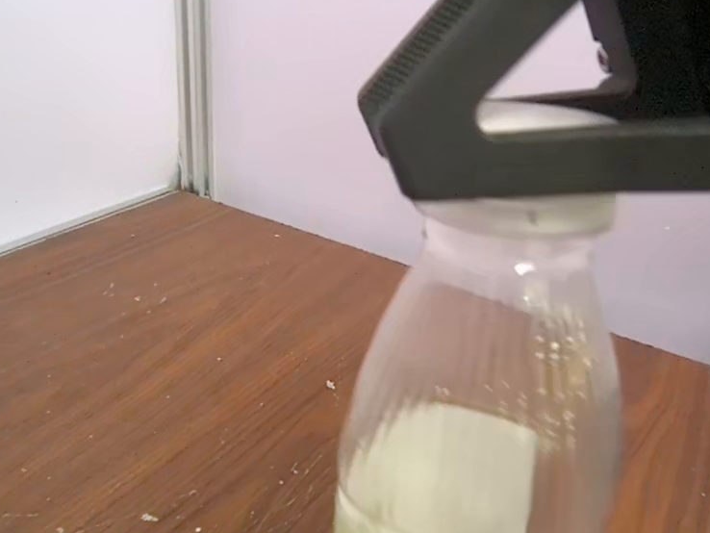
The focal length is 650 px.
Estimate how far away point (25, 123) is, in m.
0.631
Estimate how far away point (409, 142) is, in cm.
10.7
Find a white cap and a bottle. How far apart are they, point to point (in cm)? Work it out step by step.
White cap: at (558, 215), depth ≈ 11.8 cm
Bottle: at (481, 432), depth ≈ 12.9 cm
Offset in the image plane ≈ 4.1 cm
Depth offset = 12.9 − 11.8 = 1.1 cm
Total distance = √(offset in the image plane² + depth offset²) = √(4.1² + 1.1²) = 4.2 cm
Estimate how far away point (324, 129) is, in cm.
73.5
